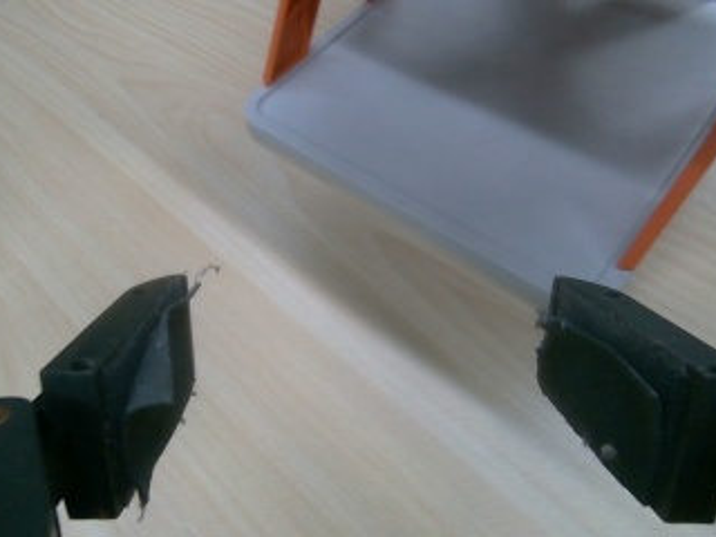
Let me know the depth of the orange leg at <296, 34>. (in cm) Digits only. Answer: 31.9
Point <354, 124> is how far from the camera, in cm? Digits only. Answer: 29.6
Camera distance of point <403, 468>, in cm? Digits only. Answer: 20.2
Let me know the depth of point <90, 303>. (in cm) Digits only. Answer: 25.2
Please report the distance between the lens and point <714, 45>. (in cm) Digits only. Answer: 29.5
